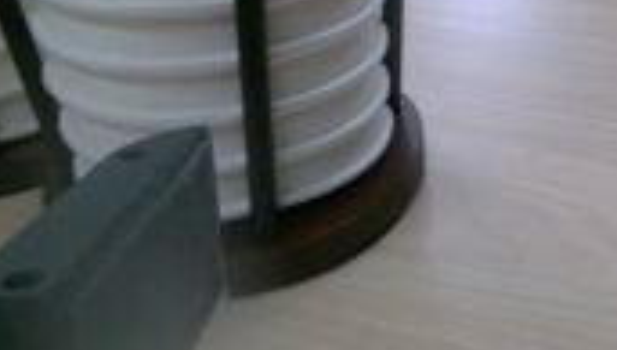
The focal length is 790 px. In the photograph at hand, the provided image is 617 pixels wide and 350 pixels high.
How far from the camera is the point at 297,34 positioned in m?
0.179

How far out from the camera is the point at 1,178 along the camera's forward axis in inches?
9.81

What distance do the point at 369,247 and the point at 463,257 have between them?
0.98 inches

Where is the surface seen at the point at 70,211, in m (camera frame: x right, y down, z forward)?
(-0.023, 0.003, 0.083)

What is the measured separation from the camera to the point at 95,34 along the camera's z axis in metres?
0.177

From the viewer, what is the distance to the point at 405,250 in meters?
0.202

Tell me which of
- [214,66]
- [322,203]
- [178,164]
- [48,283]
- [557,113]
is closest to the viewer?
[48,283]

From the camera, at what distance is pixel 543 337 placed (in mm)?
170

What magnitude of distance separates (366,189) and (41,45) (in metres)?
0.084

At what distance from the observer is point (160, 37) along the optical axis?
6.79 inches

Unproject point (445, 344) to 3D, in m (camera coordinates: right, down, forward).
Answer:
(0.031, 0.037, 0.174)

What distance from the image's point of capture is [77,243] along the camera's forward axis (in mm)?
77

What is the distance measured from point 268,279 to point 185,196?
10.4 cm

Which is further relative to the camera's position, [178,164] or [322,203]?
[322,203]

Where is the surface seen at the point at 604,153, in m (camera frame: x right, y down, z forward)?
(0.089, -0.006, 0.225)

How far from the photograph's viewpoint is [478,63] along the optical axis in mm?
283

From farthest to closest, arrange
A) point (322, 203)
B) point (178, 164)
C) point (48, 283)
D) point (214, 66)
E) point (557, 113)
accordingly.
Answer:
point (557, 113) → point (322, 203) → point (214, 66) → point (178, 164) → point (48, 283)

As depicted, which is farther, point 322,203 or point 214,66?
point 322,203

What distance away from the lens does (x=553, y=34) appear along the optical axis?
0.296 meters

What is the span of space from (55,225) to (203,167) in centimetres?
2.2

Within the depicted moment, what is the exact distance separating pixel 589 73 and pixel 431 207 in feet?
0.310

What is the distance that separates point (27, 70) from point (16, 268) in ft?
0.491
